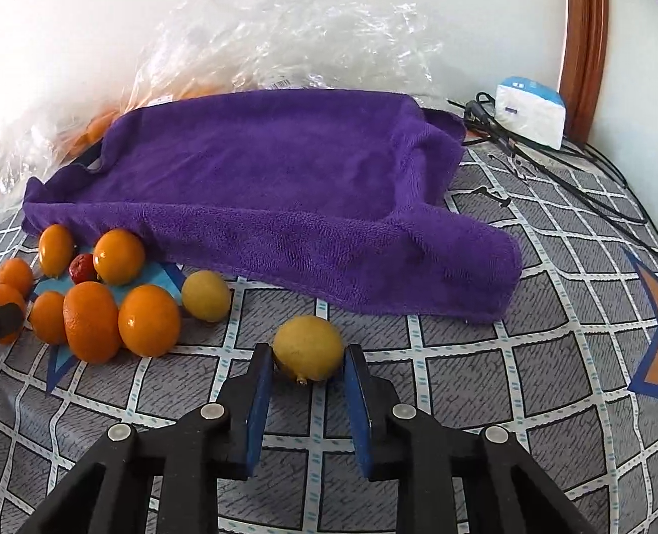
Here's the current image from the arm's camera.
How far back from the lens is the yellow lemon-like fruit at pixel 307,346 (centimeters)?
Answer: 11.1 centimeters
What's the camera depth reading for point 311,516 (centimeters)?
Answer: 8.4 centimeters
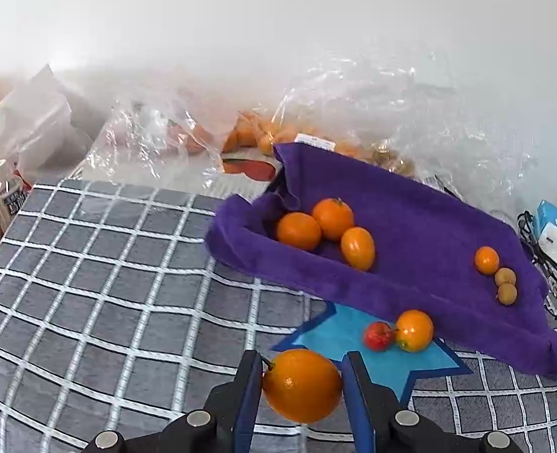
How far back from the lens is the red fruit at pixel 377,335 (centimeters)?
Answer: 21.5 centimeters
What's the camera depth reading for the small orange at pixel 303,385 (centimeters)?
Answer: 9.1 centimeters
